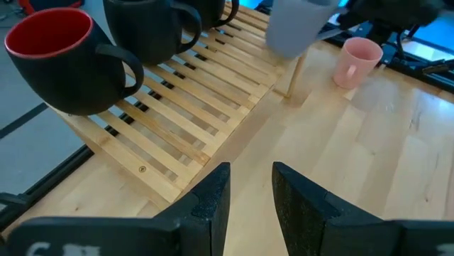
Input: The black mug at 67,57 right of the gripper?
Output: nope
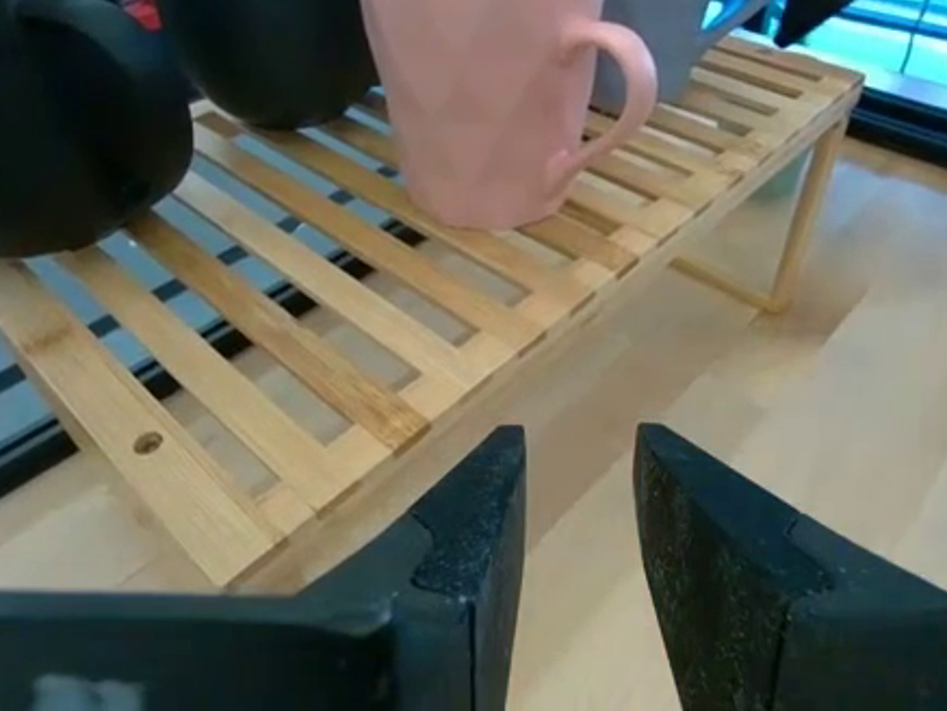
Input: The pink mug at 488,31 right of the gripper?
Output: nope
